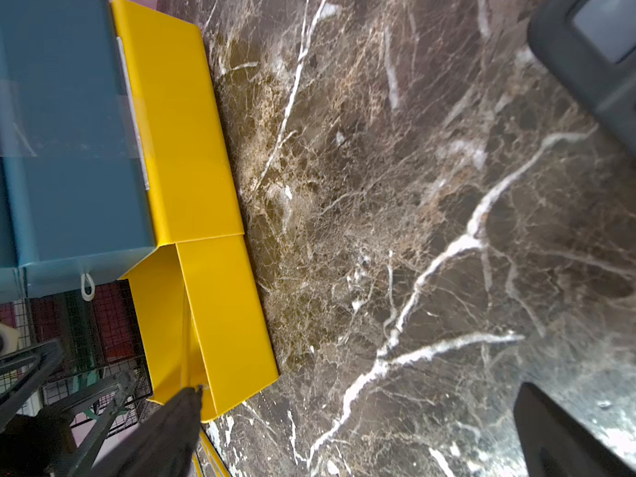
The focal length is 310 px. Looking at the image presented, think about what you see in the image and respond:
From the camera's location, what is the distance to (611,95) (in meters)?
0.08

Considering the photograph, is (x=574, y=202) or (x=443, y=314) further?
(x=443, y=314)

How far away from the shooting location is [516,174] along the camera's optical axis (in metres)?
0.13

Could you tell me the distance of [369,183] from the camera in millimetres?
191

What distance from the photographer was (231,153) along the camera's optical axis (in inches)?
12.43

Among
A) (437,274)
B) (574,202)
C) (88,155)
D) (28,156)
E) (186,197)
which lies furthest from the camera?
(186,197)

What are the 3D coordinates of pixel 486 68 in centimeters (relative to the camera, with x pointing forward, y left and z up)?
(13.2, -7.7, 7.3)

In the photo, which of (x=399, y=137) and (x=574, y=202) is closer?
(x=574, y=202)

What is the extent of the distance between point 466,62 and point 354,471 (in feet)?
0.86

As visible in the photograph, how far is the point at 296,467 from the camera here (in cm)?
29.5

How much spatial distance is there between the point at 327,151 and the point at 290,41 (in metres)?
0.09

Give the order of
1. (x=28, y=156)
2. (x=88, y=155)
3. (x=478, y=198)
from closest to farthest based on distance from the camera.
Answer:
(x=478, y=198) → (x=28, y=156) → (x=88, y=155)

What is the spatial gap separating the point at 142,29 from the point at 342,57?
0.20 metres

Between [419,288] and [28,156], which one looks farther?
[28,156]

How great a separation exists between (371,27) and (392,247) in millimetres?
122

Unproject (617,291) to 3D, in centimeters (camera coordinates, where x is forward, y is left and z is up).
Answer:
(10.8, -11.5, -1.9)

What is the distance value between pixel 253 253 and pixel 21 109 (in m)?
0.18

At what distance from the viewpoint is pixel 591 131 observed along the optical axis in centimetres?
10.7

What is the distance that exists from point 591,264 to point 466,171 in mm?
63

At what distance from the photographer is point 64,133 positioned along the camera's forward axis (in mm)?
243

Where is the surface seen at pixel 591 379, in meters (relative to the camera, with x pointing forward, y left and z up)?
(0.118, -0.113, -0.054)

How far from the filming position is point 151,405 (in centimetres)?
67.7

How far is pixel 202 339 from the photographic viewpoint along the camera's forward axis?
26.0cm
